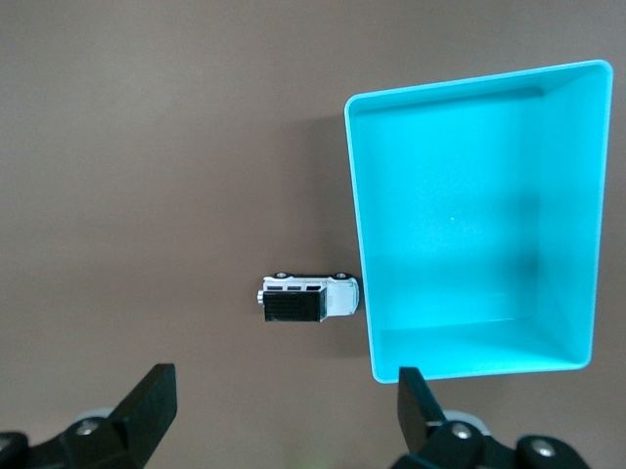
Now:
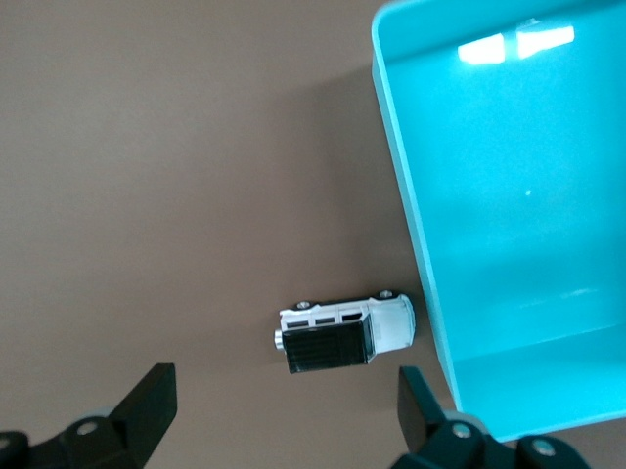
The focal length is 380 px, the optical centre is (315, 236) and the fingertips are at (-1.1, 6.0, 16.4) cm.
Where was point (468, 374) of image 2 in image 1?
[388, 339]
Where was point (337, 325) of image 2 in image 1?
[302, 292]
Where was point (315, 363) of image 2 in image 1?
[283, 316]
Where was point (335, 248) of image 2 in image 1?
[309, 238]
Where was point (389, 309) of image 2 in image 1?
[341, 286]
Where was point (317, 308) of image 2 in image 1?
[290, 278]
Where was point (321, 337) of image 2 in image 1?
[289, 299]
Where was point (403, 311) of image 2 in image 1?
[350, 289]
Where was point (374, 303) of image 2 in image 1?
[331, 280]
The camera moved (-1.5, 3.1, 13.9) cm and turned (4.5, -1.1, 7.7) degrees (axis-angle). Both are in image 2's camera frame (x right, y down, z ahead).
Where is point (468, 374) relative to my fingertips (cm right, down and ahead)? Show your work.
Match in image 1: (388, 339)
Lens distortion: small
Corrected for the turn = (388, 339) rotated by (-4.5, 1.1, -7.7) degrees = (413, 361)
Shift in x = 413 - 468 = -55 px
Pixels from centre = 413 - 315 = 98 px
Depth = (focal length * move right - pixels from centre * move ahead) / shift = (380 * (-1.5) - 98 * 13.9) / (-55) = (-570 - 1362.2) / (-55) = -1932.2 / (-55) = 35.1 cm
Right of the camera: about 14.2 cm
Down from the camera: about 13.0 cm
From the fingertips = (right, down, depth) - fingertips = (14.2, 13.0, 35.1) - (-1.1, 6.0, 16.4) = (15.3, 7.0, 18.7) cm
Between the fingers? no
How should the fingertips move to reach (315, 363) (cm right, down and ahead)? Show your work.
Match in image 1: (283, 316)
Lens distortion: small
Corrected for the turn = (283, 316) rotated by (-4.5, 1.1, -7.7) degrees = (303, 351)
Shift in x = 303 - 315 = -12 px
Pixels from centre = 303 - 315 = -12 px
Depth = (focal length * move right - pixels from centre * move ahead) / shift = (380 * (-1.5) - (-12) * 13.9) / (-12) = (-570 - (-166.8)) / (-12) = -403.2 / (-12) = 33.6 cm
Right of the camera: about 0.0 cm
Down from the camera: about 11.4 cm
From the fingertips = (right, down, depth) - fingertips = (0.0, 11.4, 33.6) - (-1.1, 6.0, 16.4) = (1.1, 5.4, 17.2) cm
Between the fingers? no
